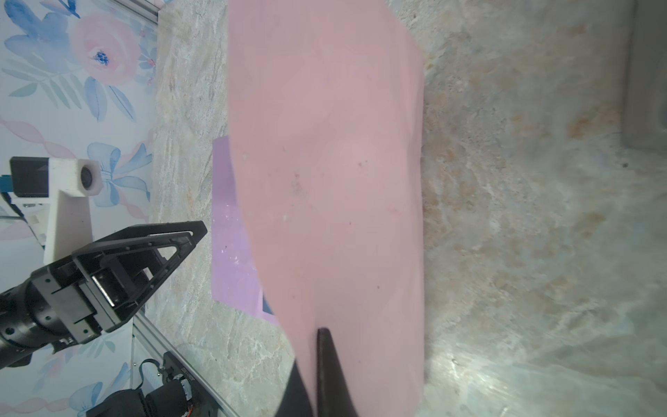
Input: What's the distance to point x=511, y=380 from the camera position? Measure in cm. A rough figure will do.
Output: roughly 18 centimeters
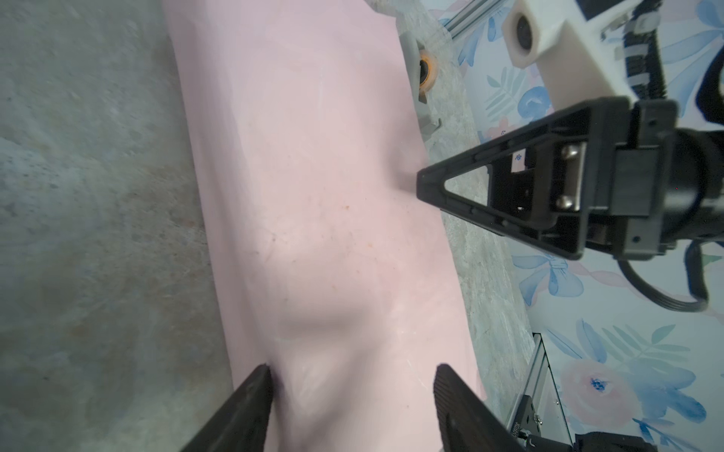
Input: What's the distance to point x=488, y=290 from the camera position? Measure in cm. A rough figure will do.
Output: roughly 44 centimeters
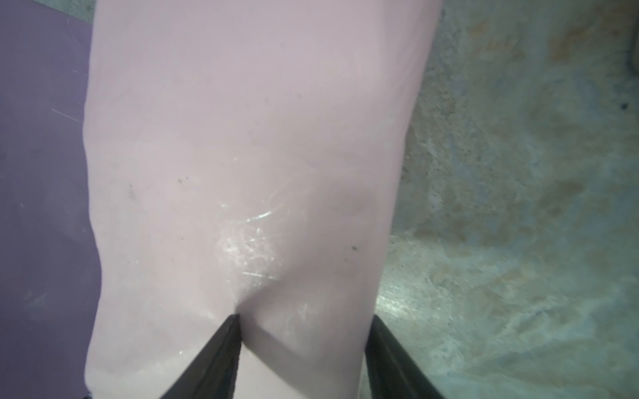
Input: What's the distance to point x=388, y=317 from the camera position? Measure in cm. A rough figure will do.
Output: roughly 14 centimeters
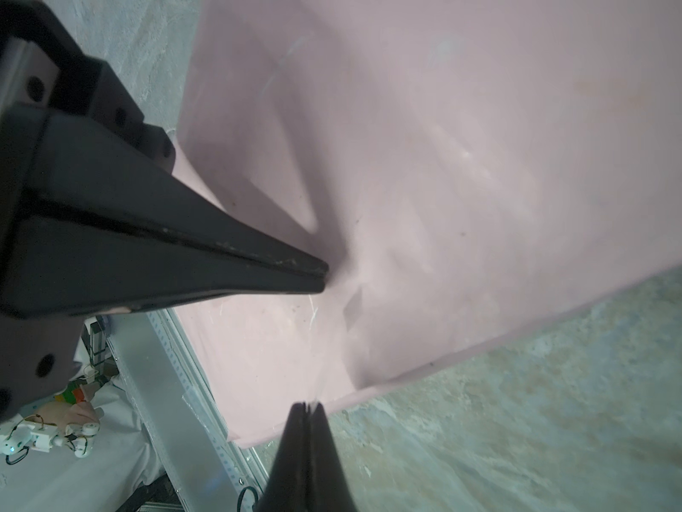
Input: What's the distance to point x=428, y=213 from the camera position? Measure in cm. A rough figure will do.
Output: roughly 7 centimeters
